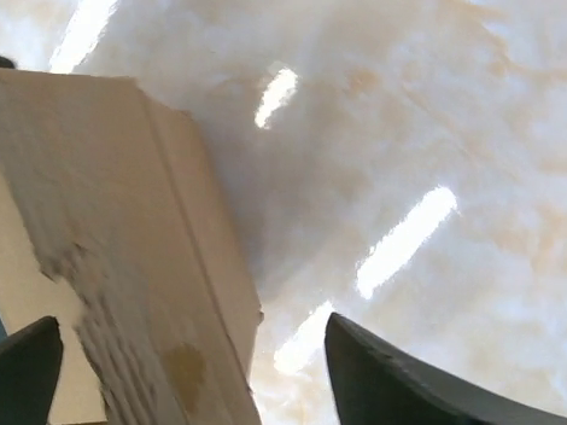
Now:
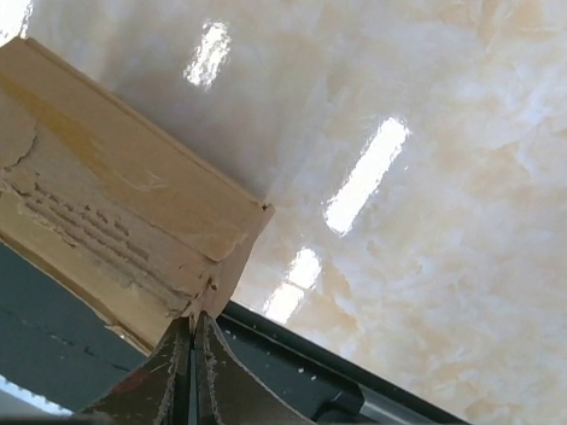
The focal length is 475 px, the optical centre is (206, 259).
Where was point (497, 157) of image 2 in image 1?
[531, 376]
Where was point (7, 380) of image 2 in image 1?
out of view
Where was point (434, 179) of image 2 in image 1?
hidden
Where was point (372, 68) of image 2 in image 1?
[419, 270]
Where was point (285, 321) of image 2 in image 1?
out of view
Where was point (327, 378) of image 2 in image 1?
out of view
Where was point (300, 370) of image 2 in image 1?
out of view
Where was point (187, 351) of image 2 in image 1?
on the gripper
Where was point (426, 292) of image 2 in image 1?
out of view
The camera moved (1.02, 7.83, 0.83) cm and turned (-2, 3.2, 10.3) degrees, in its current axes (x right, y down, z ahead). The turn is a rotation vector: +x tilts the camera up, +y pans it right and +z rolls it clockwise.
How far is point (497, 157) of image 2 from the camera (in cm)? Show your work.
In image 1: (531, 376)
Lens distortion: too large to triangulate
Depth by eye ≈ 25.4 cm
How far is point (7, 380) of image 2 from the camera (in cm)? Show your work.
In image 1: out of view, so can't triangulate
Depth by eye ≈ 34.0 cm
